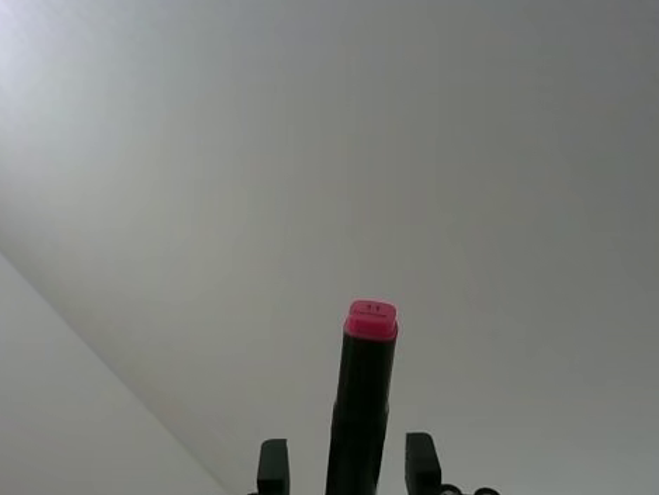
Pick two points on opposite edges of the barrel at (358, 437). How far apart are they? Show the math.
Real size ≈ 1.6 cm
Edge pixels: (331, 434), (383, 441)
Apparent size = √((383 - 331)² + (441 - 434)²) = 52 px
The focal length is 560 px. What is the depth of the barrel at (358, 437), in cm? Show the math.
Depth = focal length · real size / apparent size = 560 · 1.6 / 52 = 17.2 cm
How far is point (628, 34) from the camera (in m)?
0.27
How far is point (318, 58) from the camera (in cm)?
37.5
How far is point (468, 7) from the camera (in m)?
0.30
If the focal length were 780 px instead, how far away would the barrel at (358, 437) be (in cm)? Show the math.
Depth = focal length · real size / apparent size = 780 · 1.6 / 52 = 24.0 cm
